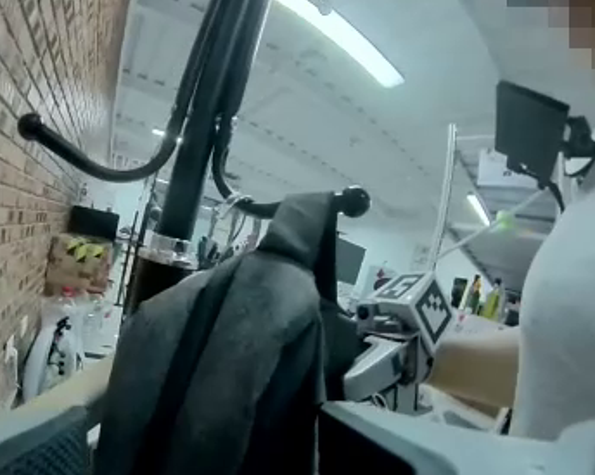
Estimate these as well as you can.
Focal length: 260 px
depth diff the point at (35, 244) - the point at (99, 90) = -62.8 centimeters
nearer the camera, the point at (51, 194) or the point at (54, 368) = the point at (54, 368)
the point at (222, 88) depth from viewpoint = 21.5 centimeters
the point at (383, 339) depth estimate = 26.9 centimeters
